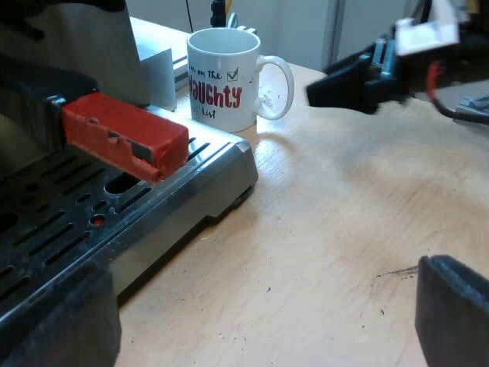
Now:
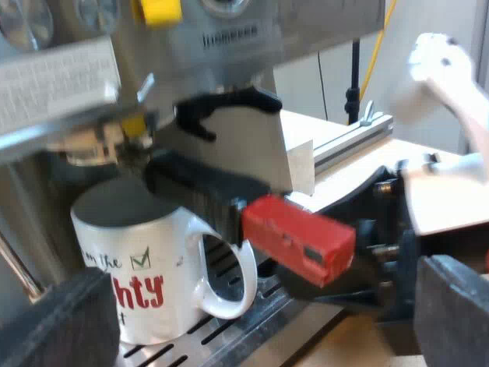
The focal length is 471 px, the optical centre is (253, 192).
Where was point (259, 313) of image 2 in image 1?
[111, 229]
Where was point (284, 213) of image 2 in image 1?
[110, 110]
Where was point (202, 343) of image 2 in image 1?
[46, 263]
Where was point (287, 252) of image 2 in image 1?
[115, 151]
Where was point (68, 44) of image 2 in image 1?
out of view
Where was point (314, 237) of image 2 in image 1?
[143, 134]
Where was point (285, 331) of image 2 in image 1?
[140, 245]
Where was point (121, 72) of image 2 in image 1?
out of view
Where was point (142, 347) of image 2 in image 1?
out of view
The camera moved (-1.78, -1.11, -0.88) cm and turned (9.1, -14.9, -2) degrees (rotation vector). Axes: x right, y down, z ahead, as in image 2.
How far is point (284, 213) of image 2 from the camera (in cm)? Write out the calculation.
Match in image 1: (110, 110)
Lens distortion: small
Without the rotation = (110, 110) rotated by (-9.1, 14.9, 2) degrees = (239, 185)
Parallax in x = 239 - 284 = -45 px
Pixels from centre = 239 - 253 = -14 px
Depth = (focal length * move right - pixels from centre * move ahead) / parallax = (471 * (-1.78) - (-14) * (-0.88)) / (-45) = (-838.38 - 12.32) / (-45) = -850.7 / (-45) = 18.9 cm
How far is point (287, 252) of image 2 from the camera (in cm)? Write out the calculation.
Match in image 1: (115, 151)
Lens distortion: small
Without the rotation = (115, 151) rotated by (-9.1, 14.9, 2) degrees = (242, 224)
Parallax in x = 242 - 287 = -45 px
Pixels from centre = 242 - 253 = -11 px
Depth = (focal length * move right - pixels from centre * move ahead) / parallax = (471 * (-1.78) - (-11) * (-0.88)) / (-45) = (-838.38 - 9.68) / (-45) = -848.06 / (-45) = 18.8 cm
